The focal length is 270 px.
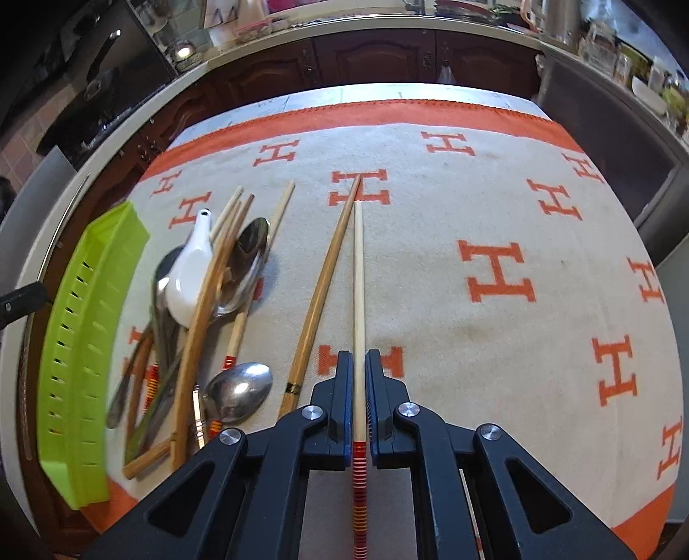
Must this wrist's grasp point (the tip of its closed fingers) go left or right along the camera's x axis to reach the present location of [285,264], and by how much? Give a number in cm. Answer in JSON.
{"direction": "left", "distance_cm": 4.9}

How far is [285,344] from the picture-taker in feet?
0.485

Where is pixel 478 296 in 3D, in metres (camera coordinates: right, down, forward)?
(0.072, 0.000, 0.146)

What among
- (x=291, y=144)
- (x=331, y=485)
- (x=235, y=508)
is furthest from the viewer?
(x=291, y=144)

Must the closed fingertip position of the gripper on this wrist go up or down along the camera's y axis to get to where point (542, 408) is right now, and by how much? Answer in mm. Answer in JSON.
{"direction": "down", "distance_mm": 25}

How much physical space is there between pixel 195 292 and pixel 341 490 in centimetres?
14.5

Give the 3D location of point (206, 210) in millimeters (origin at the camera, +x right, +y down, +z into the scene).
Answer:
(-138, -79, 206)

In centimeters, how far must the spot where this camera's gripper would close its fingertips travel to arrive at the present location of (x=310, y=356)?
3.0

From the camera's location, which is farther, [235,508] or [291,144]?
[291,144]

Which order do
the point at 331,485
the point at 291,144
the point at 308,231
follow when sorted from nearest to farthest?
the point at 331,485 < the point at 308,231 < the point at 291,144

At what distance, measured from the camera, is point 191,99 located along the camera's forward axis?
504 millimetres

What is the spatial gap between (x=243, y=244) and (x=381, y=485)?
161 millimetres

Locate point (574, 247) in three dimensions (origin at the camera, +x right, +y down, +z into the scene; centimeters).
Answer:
(16.9, -3.8, 15.2)

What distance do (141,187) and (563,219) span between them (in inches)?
21.10

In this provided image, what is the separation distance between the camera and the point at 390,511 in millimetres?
99

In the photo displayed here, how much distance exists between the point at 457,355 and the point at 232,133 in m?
0.384

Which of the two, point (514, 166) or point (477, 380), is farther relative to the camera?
point (514, 166)

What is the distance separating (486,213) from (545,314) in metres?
0.086

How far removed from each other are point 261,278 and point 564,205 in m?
0.258

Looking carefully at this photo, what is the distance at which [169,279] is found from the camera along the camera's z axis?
0.480ft

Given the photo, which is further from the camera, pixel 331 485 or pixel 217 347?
pixel 217 347

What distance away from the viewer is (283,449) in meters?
0.061

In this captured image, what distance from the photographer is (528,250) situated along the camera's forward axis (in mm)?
156

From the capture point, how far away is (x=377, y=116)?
0.255 metres

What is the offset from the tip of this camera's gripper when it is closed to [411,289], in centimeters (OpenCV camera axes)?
(3.1, -4.1, 2.4)

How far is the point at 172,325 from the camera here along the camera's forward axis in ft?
0.492

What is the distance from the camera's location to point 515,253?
0.155 meters
